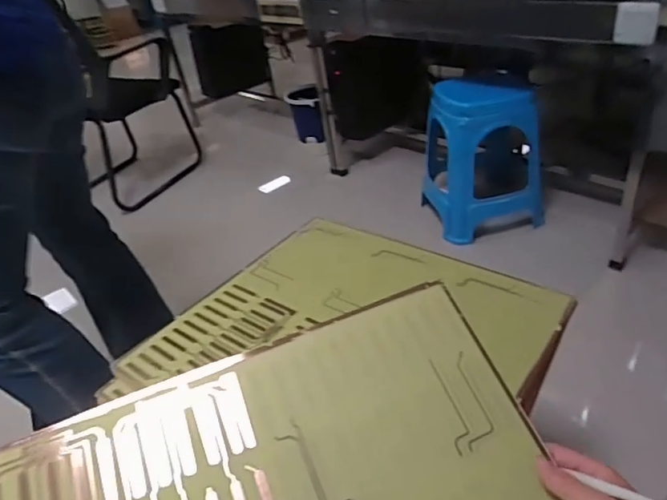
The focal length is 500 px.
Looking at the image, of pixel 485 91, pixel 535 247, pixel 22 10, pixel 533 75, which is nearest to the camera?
pixel 22 10

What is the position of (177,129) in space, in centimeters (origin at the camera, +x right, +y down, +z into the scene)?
(-80.2, -62.6, 267.0)

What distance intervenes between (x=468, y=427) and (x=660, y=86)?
153.1cm

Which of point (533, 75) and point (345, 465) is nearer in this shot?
point (345, 465)

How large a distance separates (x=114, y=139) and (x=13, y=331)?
1721 mm

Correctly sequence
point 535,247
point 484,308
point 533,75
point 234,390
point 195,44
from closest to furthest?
point 234,390 → point 484,308 → point 535,247 → point 533,75 → point 195,44

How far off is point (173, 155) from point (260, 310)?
2168 millimetres

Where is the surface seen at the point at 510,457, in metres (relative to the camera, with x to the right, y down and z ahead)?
(0.147, 0.173, 0.405)

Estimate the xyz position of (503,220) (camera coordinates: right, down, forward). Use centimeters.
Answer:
(54.3, -9.4, 156.2)

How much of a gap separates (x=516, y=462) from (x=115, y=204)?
2029mm

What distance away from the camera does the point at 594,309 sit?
1.47m

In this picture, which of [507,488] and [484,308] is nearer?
[507,488]

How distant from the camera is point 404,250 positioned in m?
0.80

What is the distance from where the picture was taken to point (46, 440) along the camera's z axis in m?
0.42

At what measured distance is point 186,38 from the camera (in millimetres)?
2624

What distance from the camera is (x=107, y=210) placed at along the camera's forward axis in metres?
2.08

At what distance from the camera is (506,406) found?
42.8cm

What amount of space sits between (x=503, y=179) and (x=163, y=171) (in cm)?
169.3

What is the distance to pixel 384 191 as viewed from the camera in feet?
6.29

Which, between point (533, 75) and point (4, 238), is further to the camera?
point (533, 75)

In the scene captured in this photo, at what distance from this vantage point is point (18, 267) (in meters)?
0.88

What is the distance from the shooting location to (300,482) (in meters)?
0.40

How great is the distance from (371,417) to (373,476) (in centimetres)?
4.6
